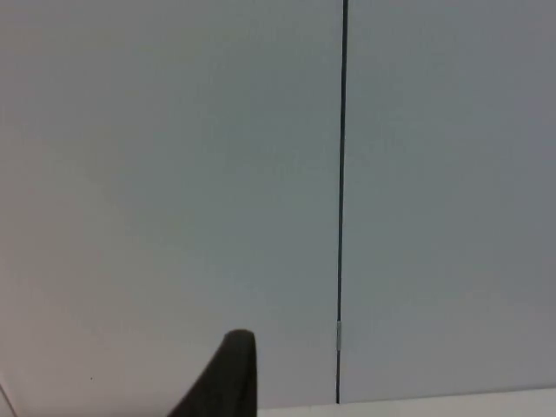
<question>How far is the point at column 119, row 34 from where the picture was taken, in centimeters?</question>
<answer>40.8 centimeters</answer>
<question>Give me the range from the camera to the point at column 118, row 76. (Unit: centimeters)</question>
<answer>42.5 centimeters</answer>
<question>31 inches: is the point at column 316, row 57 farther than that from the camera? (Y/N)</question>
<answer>N</answer>
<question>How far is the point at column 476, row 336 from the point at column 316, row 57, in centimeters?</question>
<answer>37.9 centimeters</answer>
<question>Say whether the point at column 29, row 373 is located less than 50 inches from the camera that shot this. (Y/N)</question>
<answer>Y</answer>
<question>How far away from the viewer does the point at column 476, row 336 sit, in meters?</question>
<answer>0.612 meters</answer>
